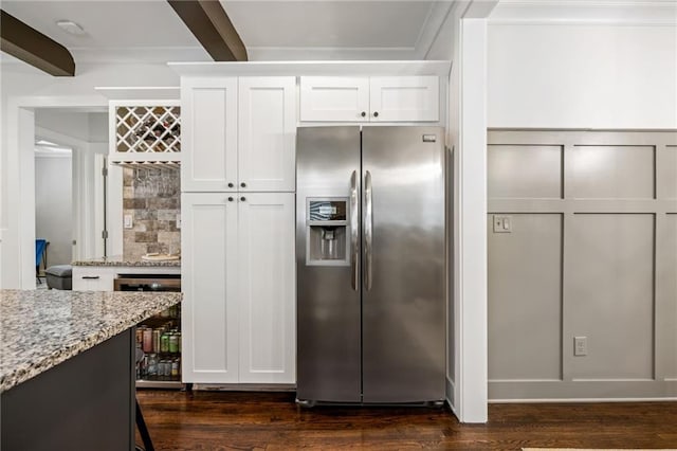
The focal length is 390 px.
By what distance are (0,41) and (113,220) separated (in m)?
1.47

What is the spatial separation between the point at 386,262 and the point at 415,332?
48 cm

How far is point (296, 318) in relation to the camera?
8.28 feet

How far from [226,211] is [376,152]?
109 centimetres

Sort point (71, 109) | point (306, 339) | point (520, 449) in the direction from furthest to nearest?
point (71, 109)
point (306, 339)
point (520, 449)

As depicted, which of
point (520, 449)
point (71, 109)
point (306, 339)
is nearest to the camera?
point (520, 449)

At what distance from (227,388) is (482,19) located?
114 inches

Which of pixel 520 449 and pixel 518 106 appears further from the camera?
pixel 518 106

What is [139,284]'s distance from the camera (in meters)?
2.81

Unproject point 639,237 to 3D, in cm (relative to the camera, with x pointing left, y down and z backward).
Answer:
(-202, 8, -263)

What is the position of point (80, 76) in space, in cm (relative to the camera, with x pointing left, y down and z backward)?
(227, -131, -345)

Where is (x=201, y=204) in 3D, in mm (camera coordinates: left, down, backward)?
(941, -142, -2686)

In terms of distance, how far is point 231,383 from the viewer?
2.70 metres

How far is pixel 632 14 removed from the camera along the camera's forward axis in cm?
251

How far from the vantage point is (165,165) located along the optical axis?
3043 mm

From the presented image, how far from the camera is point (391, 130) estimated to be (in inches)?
96.2

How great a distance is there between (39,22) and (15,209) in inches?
66.3

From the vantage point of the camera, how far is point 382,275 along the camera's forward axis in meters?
2.45

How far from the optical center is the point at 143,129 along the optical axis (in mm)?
2980

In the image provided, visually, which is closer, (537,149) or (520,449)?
(520,449)

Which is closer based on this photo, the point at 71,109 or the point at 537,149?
the point at 537,149

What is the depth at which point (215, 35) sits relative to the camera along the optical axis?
8.58ft

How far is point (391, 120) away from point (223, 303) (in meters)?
1.70
